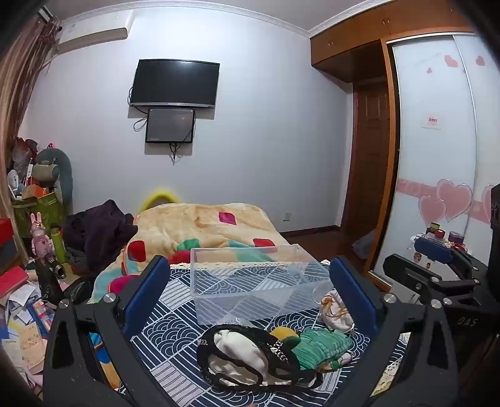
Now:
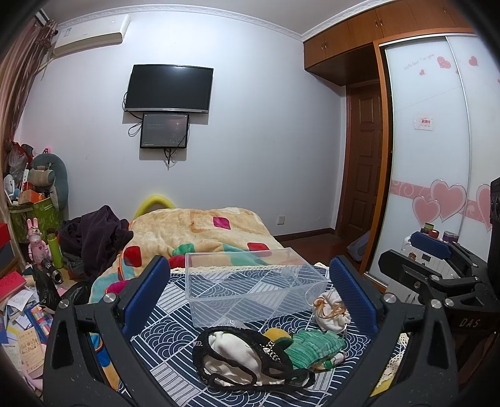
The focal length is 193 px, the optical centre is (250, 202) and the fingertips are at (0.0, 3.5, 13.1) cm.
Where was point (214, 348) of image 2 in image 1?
[219, 347]
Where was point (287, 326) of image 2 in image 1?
[294, 325]
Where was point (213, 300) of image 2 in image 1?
[219, 297]
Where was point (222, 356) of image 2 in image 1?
[227, 355]
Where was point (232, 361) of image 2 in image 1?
[238, 361]
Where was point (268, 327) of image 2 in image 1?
[274, 326]
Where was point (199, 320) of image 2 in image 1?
[204, 317]
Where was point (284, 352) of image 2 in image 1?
[291, 352]
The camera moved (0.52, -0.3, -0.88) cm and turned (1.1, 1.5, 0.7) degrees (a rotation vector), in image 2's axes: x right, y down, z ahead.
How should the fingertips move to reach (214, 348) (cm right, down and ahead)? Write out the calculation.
Same point in image 1: (219, 347)
Lens distortion: too large to triangulate
Depth ≈ 18.3 cm
Right of the camera ≈ -4.5 cm
Down from the camera ≈ 17.8 cm
From the fingertips = (right, down, depth) − fingertips = (-4.5, 17.8, 18.3) − (0.0, 3.5, 13.1) = (-4.5, 14.3, 5.2) cm
Would closing now pinch that exact spot? no
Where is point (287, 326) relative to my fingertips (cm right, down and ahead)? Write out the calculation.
Same point in image 1: (294, 325)
Lens distortion: too large to triangulate
Depth ≈ 29.4 cm
Right of the camera ≈ 6.8 cm
Down from the camera ≈ 22.6 cm
From the fingertips = (right, down, depth) − fingertips = (6.8, 22.6, 29.4) − (0.0, 3.5, 13.1) = (6.8, 19.1, 16.3) cm
Would closing now pinch that exact spot? no
